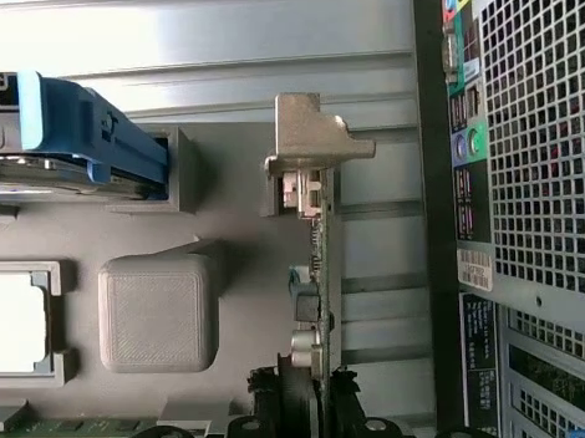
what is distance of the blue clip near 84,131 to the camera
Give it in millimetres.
113 millimetres

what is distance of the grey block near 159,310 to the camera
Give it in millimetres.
121 millimetres

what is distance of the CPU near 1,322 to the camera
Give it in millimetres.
244 millimetres

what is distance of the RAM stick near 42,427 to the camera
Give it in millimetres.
250 millimetres

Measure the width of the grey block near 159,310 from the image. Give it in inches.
1.1 inches

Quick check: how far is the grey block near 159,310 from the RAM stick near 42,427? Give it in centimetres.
17.7 centimetres

